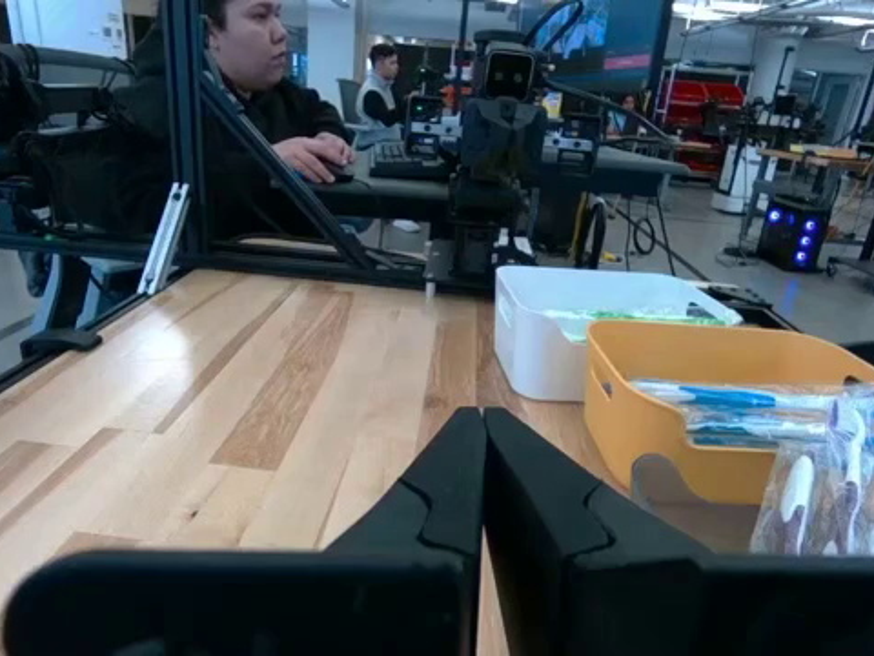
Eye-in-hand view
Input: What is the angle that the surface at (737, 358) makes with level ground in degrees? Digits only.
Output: 79
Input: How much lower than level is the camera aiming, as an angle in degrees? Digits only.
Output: 22
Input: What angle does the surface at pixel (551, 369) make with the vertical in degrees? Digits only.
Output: 5
